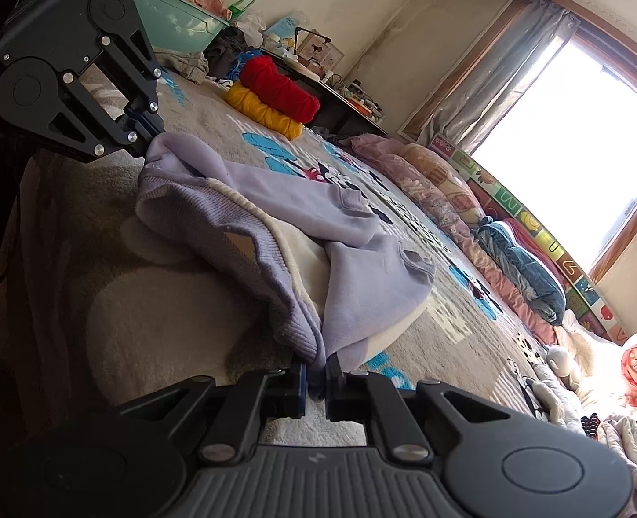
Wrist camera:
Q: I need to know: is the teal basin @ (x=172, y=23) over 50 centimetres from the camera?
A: yes
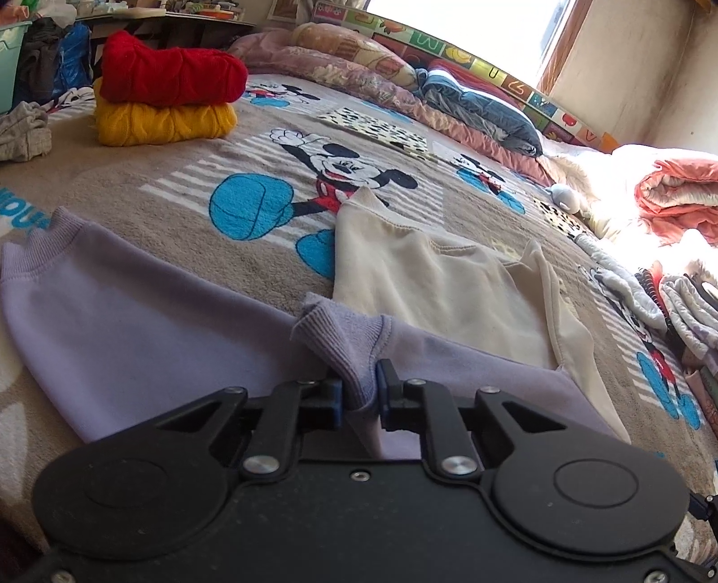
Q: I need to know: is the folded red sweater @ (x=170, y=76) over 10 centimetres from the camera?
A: yes
